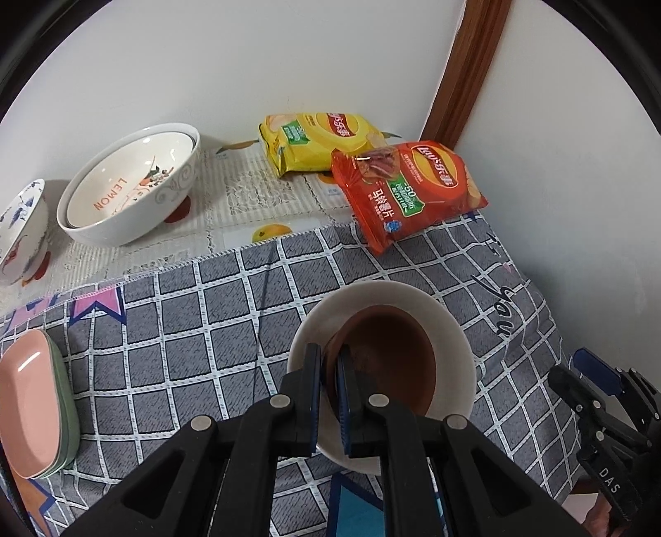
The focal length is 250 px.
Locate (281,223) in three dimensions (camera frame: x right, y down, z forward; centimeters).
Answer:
(-4.6, -6.4, 24.6)

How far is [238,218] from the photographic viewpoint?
0.826ft

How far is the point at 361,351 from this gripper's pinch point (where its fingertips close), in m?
0.020

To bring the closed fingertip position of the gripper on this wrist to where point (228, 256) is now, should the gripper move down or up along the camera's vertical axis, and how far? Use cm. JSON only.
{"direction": "up", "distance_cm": 6.3}

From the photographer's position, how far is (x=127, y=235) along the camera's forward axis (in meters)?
0.187

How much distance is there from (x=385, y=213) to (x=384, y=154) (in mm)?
72

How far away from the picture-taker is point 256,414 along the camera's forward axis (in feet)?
0.223

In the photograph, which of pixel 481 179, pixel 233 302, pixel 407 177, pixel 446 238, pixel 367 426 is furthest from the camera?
pixel 481 179

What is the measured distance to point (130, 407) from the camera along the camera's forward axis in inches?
5.66

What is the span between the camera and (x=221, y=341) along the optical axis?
0.186 metres

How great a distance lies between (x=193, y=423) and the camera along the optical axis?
2.40 inches

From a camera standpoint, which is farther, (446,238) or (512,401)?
(446,238)

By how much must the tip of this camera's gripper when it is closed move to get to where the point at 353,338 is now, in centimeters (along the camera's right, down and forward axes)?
(1.4, -0.7, 0.2)

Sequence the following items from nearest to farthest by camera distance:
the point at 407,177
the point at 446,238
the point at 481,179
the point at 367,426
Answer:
the point at 367,426 → the point at 407,177 → the point at 446,238 → the point at 481,179

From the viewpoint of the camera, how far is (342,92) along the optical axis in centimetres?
32.4

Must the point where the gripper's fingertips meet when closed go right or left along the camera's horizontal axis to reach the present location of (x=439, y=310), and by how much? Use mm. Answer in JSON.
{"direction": "right", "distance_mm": 79}

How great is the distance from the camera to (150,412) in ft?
0.480

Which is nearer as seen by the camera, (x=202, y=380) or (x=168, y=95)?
(x=202, y=380)

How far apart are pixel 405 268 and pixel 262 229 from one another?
0.477ft

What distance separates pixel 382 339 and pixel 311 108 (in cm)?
37.8

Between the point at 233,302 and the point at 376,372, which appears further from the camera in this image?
the point at 233,302

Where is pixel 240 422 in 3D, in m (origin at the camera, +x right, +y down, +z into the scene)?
(-0.025, 0.040, 0.064)

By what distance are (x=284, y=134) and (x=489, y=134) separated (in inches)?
14.94

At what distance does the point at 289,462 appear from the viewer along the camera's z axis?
0.147 meters

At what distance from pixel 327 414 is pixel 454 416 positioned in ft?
0.238

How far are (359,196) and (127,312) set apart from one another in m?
0.248

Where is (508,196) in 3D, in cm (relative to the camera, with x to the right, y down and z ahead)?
(33.5, -16.8, 35.9)
